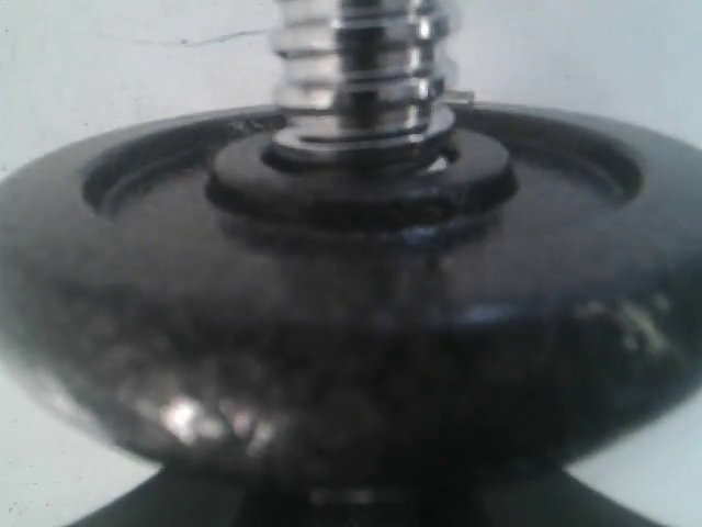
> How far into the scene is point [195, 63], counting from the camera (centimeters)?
I'd estimate 15.7 centimeters.
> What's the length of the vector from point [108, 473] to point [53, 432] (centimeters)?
It comes to 2.1 centimeters.
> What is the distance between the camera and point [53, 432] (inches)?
Estimated at 6.5 inches.
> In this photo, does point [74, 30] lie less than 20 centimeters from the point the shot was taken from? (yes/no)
yes
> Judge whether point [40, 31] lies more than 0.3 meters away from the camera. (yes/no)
no
